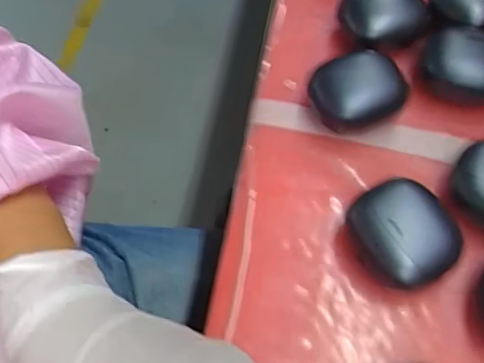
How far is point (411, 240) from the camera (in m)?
0.246
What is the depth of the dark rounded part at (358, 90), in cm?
30.4
